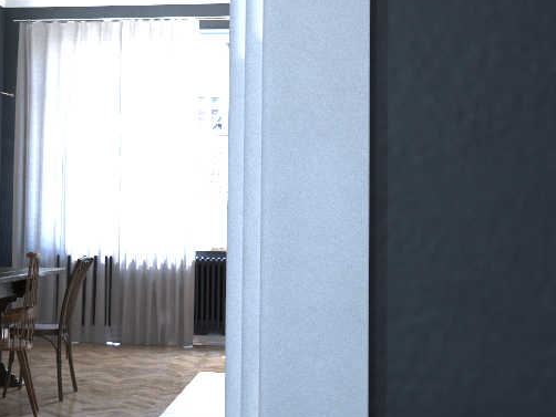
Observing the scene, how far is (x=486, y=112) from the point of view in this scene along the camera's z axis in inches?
28.1

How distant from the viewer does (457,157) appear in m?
0.71

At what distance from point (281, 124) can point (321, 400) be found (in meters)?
0.19

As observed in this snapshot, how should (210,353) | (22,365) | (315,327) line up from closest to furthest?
(315,327) → (22,365) → (210,353)

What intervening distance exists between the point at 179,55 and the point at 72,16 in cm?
110

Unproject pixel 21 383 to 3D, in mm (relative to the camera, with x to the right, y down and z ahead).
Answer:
(-1545, 1058, 5844)

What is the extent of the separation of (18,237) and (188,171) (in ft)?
5.24

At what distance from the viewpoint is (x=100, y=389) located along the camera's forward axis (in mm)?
5939

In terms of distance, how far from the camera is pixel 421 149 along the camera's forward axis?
0.72 metres

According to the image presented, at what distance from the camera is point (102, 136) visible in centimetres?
830

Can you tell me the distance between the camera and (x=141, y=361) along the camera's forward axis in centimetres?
726

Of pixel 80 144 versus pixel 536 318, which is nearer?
pixel 536 318

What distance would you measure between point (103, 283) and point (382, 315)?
25.4 feet

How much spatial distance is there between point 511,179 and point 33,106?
806 cm

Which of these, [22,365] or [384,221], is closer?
[384,221]

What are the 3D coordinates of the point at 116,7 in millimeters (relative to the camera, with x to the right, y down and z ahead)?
(-1415, -1777, 8507)

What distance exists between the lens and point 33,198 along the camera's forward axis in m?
8.37

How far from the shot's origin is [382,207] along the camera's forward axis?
28.2 inches

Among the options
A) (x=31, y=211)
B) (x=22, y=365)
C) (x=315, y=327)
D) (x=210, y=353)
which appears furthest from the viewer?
(x=31, y=211)

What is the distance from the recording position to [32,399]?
4.96m

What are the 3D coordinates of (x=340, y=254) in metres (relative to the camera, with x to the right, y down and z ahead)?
(0.04, 0.03, 0.69)

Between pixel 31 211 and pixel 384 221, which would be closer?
pixel 384 221

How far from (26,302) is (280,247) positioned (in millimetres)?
4772
